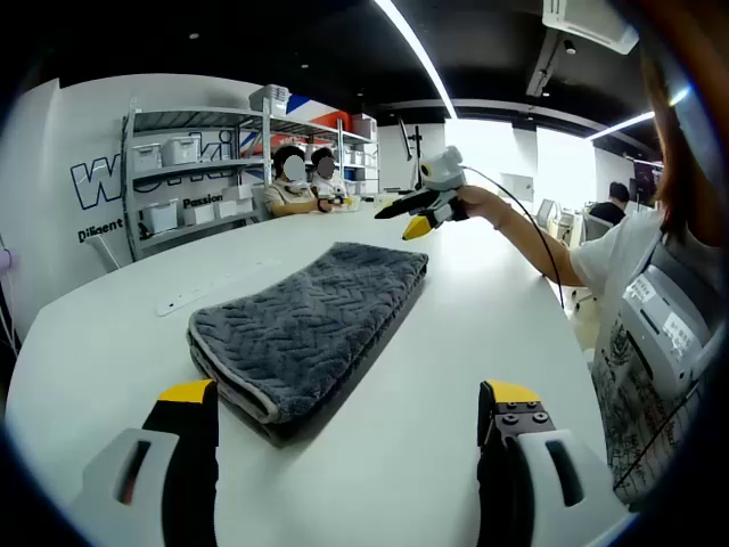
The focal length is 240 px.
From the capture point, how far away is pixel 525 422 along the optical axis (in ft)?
0.183

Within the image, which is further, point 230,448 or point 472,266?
point 472,266

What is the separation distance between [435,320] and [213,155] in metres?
3.150

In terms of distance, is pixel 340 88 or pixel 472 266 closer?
pixel 472 266

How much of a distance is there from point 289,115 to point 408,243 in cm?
379.9

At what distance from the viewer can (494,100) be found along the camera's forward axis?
10.738 ft

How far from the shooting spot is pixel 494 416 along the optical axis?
0.066 metres

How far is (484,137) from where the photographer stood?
13.280 feet

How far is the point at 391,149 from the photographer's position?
4.993 m

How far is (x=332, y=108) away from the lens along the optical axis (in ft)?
12.679

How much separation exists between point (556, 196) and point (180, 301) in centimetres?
580.9

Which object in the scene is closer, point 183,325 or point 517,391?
point 517,391

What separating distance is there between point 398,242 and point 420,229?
30.7cm

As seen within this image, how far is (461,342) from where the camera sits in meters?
0.245

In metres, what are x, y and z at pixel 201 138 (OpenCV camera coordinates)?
(-1.889, -1.621, 2.055)

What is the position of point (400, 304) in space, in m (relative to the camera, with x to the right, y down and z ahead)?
(0.051, 0.038, 0.303)

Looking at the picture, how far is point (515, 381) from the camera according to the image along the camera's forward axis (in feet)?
0.584
